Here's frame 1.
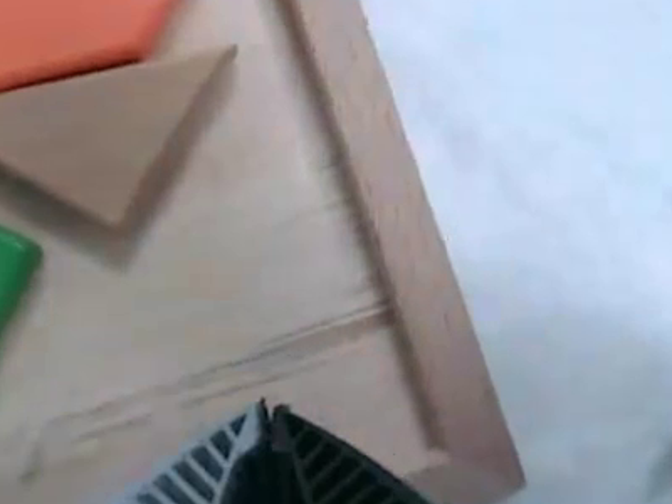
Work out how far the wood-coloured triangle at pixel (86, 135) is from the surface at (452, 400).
~7.6 cm

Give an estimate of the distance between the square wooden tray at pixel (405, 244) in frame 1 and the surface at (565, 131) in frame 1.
~3.7 cm

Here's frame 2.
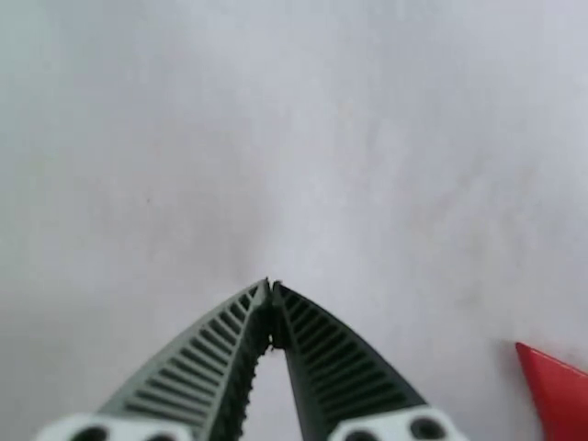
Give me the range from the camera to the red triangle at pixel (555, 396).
~14.8 cm

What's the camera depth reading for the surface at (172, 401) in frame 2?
~8.2 cm

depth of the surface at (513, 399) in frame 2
~14.9 cm

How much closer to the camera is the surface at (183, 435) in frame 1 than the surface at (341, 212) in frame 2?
2.1 cm

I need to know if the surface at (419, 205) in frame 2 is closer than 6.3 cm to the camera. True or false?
False

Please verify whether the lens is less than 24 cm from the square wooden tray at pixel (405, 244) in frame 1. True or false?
True

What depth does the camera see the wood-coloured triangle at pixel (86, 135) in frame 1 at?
~12.5 cm

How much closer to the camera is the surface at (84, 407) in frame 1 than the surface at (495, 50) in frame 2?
2.1 cm

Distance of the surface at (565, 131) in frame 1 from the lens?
~14.0 cm

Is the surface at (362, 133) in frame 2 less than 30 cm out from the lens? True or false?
True

